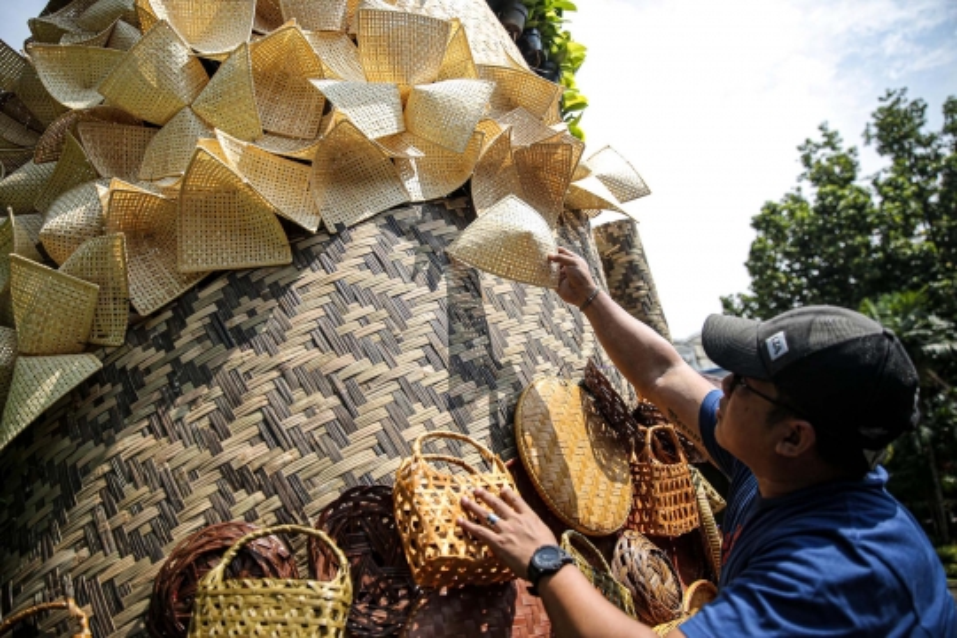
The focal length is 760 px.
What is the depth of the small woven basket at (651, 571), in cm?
146.3
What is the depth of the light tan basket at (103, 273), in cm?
145.6
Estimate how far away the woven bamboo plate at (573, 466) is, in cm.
151.0
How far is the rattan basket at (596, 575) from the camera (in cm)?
130.7
